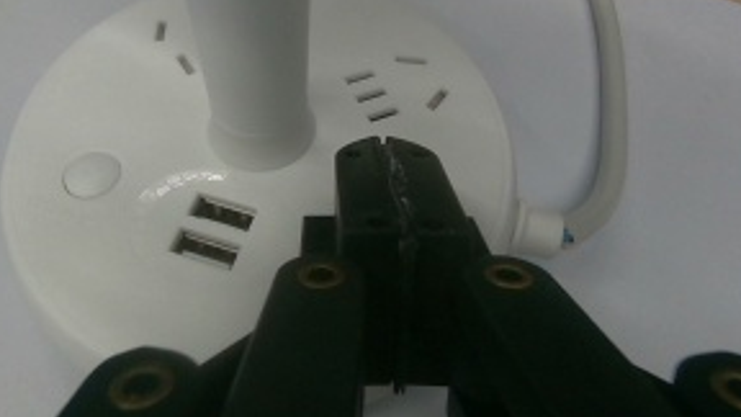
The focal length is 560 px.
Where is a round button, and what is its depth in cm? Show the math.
Position in the image: (91, 173)
Edges: (65, 188), (118, 161)
Apparent span = sqrt((118 - 65)**2 + (188 - 161)**2) = 59 px
Real span ~ 1.2 cm
Distance from the camera = focal length * real span / apparent span = 560 * 1.2 / 59 = 11.4 cm
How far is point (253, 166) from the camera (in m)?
0.123
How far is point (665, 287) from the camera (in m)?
0.145
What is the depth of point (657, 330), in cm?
13.8
